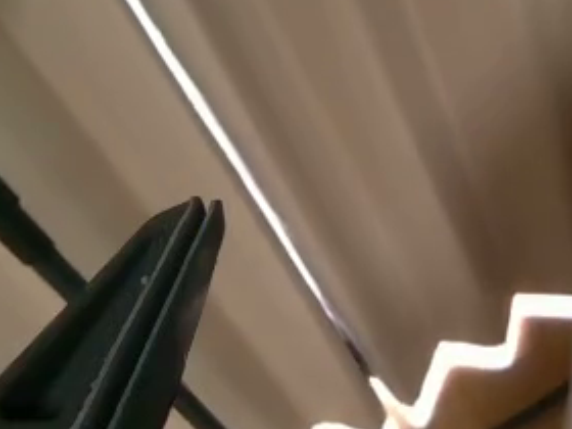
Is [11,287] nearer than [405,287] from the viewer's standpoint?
Yes

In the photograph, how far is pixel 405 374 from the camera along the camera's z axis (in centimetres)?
117.6

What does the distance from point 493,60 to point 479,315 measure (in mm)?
507

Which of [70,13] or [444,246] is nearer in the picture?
[70,13]

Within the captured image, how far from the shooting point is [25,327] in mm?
885

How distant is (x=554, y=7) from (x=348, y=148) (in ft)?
1.105

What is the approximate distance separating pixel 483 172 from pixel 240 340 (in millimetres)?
454

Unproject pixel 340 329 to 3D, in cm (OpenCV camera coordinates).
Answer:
(8.8, 18.2, 104.5)

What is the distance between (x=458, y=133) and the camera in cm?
95.4

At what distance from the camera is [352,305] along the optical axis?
1.034 meters

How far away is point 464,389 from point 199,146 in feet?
2.306

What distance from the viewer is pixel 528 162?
998 mm

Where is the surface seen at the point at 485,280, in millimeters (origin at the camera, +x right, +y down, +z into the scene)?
(355, 118, 1142)

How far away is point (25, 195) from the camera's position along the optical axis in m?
0.778

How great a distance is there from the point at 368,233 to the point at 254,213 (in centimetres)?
21.4

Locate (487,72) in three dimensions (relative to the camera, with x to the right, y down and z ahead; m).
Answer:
(0.280, -0.198, 0.899)

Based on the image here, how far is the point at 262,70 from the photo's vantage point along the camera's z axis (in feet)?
2.642

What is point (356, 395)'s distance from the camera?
3.716 ft

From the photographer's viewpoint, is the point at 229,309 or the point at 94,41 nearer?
the point at 94,41

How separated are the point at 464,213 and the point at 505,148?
0.412 feet

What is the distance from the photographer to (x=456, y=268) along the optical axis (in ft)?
3.613
